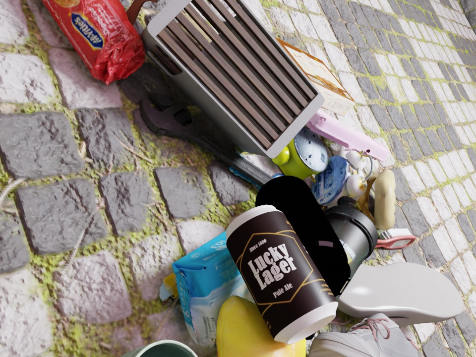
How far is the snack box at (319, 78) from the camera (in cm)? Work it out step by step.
Edges: (285, 41), (342, 115)
Real size across the line of sight ≈ 17.7 cm
Apparent size = √((342 - 285)² + (115 - 41)²) = 93 px
Focal length ≈ 450 px
Distance from the camera = focal length · real size / apparent size = 450 · 17.7 / 93 = 85.6 cm
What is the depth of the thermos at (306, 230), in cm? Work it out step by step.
Edges: (264, 184), (349, 281)
Real size across the line of sight ≈ 16.6 cm
Apparent size = √((349 - 264)² + (281 - 184)²) = 129 px
Distance from the camera = focal length · real size / apparent size = 450 · 16.6 / 129 = 57.9 cm
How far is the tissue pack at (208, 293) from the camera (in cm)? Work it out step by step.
Edges: (179, 259), (213, 344)
Real size across the line of sight ≈ 10.8 cm
Apparent size = √((213 - 179)² + (344 - 259)²) = 92 px
Distance from the camera = focal length · real size / apparent size = 450 · 10.8 / 92 = 52.8 cm
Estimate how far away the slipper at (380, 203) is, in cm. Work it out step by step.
Edges: (383, 170), (383, 230)
Real size across the line of sight ≈ 10.7 cm
Apparent size = 230 - 170 = 60 px
Distance from the camera = focal length · real size / apparent size = 450 · 10.7 / 60 = 80.2 cm
